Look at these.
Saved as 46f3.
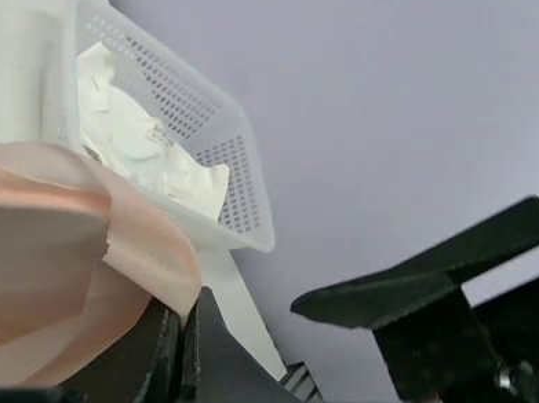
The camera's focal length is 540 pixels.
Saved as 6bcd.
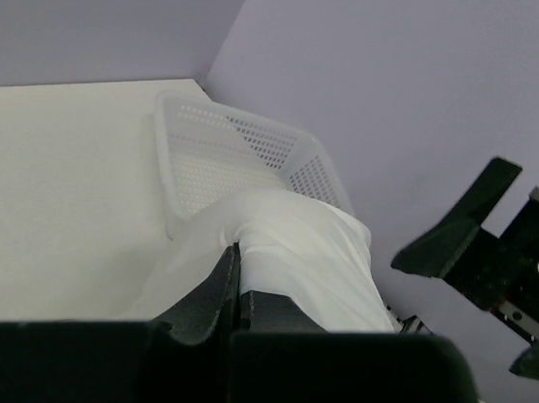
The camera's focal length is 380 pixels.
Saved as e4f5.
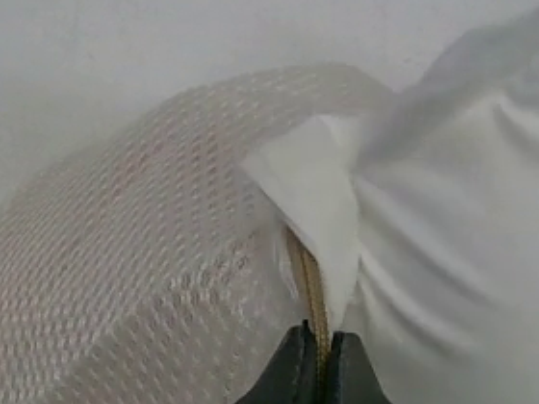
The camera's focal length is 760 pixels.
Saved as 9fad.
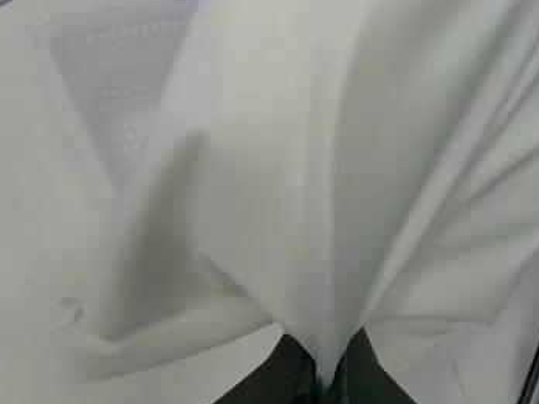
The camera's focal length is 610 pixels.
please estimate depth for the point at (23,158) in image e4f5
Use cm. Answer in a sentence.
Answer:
Measured from the camera, the point at (23,158) in image e4f5 is 29.7 centimeters away.
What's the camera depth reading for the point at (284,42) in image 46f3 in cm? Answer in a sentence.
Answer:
The range from the camera to the point at (284,42) in image 46f3 is 81.9 centimeters.
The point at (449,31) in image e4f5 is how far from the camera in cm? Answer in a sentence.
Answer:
The point at (449,31) in image e4f5 lies at roughly 41.5 centimeters from the camera.
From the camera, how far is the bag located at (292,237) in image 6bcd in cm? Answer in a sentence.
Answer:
The bag located at (292,237) in image 6bcd has a depth from the camera of 16.0 centimeters.
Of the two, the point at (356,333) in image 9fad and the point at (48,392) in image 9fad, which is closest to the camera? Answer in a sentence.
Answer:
In the depth comparison of the point at (356,333) in image 9fad and the point at (48,392) in image 9fad, the closer one is the point at (356,333) in image 9fad.
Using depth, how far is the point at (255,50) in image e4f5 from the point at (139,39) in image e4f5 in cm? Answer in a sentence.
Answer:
Between the point at (255,50) in image e4f5 and the point at (139,39) in image e4f5, the distance is 5.4 centimeters.
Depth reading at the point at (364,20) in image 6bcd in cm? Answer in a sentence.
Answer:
Seen from the camera, the point at (364,20) in image 6bcd lies at a depth of 66.5 centimeters.
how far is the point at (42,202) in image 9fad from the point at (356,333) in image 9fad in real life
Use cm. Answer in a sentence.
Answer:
The point at (42,202) in image 9fad lies at a distance from the point at (356,333) in image 9fad of about 52.6 centimeters.
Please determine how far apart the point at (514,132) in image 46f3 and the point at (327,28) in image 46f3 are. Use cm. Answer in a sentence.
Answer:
A string stretched from the point at (514,132) in image 46f3 to the point at (327,28) in image 46f3 would measure 28.7 centimeters.
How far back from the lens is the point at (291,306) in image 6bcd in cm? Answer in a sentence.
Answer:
The point at (291,306) in image 6bcd appears at a camera distance of 8.8 centimeters.
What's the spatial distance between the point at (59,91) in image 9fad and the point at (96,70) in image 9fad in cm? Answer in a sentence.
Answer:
The actual distance between the point at (59,91) in image 9fad and the point at (96,70) in image 9fad is close to 9.0 centimeters.
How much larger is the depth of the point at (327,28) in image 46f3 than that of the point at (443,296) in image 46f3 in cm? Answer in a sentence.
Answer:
Measured from the camera, the point at (327,28) in image 46f3 sits behind the point at (443,296) in image 46f3 by 53.2 centimeters.
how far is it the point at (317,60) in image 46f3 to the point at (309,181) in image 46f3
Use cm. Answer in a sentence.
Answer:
A straight line from the point at (317,60) in image 46f3 to the point at (309,181) in image 46f3 would be 17.7 centimeters long.
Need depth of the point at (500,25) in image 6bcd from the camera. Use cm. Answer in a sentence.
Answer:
In camera coordinates, the point at (500,25) in image 6bcd has a depth of 55.7 centimeters.
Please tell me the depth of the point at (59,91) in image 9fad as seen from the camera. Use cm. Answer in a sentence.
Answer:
The picture puts the point at (59,91) in image 9fad at a depth of 54.3 centimeters.
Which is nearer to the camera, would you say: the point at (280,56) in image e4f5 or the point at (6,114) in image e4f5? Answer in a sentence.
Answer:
Of the point at (280,56) in image e4f5 and the point at (6,114) in image e4f5, the shallower in depth is the point at (6,114) in image e4f5.
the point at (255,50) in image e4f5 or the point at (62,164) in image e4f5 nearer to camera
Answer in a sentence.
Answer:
Measured from the camera, the closer of the point at (255,50) in image e4f5 and the point at (62,164) in image e4f5 is the point at (62,164) in image e4f5.
